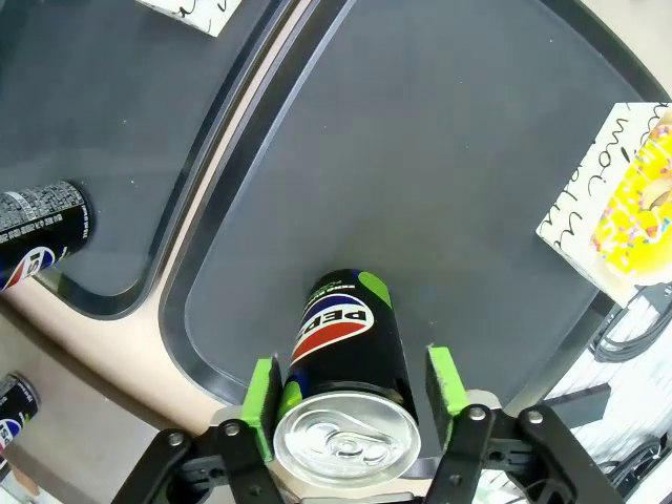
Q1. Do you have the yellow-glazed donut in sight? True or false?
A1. true

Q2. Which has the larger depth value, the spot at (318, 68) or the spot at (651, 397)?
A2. the spot at (651, 397)

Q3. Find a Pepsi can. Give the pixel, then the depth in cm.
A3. (341, 352), 13.2 cm

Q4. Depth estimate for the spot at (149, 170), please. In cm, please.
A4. about 20.7 cm

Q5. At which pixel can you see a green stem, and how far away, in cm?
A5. I can't find the green stem in this picture.

